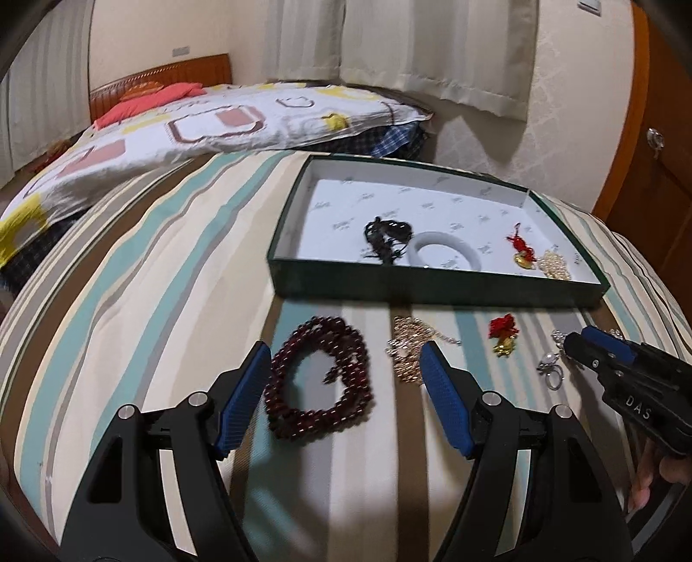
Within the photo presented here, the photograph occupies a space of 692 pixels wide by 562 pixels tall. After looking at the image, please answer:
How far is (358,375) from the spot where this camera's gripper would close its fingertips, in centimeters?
2.0

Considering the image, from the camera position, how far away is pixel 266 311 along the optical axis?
175 mm

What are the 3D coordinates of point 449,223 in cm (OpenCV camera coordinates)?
(11.4, -6.2, 27.9)

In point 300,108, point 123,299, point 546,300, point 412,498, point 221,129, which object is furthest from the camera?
point 300,108

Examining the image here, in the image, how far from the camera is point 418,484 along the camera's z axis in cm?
10.1

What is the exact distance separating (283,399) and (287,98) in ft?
2.951

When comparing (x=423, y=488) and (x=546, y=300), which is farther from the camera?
(x=546, y=300)

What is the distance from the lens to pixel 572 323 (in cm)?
18.3

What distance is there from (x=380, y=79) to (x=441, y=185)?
2.857 feet

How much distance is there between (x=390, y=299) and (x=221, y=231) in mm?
171

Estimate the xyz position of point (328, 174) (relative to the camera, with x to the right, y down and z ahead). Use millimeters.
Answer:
(-24, -135, 327)

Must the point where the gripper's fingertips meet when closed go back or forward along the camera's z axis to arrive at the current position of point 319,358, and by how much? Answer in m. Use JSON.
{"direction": "forward", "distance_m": 0.023}

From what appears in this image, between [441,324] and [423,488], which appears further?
[441,324]

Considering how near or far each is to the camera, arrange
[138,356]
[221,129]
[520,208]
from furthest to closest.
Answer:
[221,129] → [520,208] → [138,356]

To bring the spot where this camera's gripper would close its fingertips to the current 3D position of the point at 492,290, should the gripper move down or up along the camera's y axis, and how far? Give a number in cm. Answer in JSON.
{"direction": "up", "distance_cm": 2.7}

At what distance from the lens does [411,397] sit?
13.8 cm

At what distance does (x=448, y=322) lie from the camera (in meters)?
0.179

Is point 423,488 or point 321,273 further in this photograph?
point 321,273

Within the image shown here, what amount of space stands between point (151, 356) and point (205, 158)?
41.5 centimetres

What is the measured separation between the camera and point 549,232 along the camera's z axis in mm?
283

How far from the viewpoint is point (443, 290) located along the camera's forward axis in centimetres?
17.9

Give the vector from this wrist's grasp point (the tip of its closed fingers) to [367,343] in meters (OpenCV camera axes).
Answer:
(0.013, 0.006, 0.033)

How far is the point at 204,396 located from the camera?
0.072 m

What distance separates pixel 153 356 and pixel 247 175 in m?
0.285

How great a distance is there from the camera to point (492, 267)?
229 mm

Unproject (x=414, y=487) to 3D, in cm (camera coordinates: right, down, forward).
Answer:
(3.4, 10.4, 9.9)

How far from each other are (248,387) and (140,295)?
0.159 m
